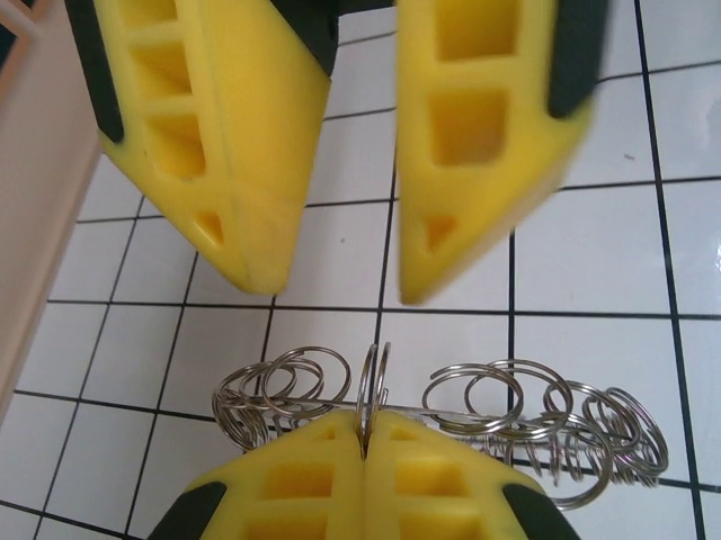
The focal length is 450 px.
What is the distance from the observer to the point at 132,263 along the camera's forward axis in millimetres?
474

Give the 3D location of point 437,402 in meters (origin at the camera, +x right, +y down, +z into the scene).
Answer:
(0.056, 0.092, 0.316)

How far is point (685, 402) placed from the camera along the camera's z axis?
266mm

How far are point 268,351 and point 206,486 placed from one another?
32.2 centimetres

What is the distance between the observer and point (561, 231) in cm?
32.8

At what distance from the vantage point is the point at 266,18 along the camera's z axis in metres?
0.083

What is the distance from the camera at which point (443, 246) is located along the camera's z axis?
6.6 centimetres

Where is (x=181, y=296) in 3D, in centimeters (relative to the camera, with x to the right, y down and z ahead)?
(-17.2, 2.3, 43.4)

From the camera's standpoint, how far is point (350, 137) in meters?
0.431

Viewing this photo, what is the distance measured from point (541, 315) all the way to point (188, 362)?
0.991 feet

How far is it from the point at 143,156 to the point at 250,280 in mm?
28

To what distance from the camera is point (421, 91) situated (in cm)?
5.8

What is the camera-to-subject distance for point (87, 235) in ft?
1.700

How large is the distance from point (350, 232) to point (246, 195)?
31.6cm

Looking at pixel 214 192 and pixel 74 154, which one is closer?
pixel 214 192

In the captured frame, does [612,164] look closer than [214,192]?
No

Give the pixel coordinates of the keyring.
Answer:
[597, 444]

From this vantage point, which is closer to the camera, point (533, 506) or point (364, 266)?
point (533, 506)
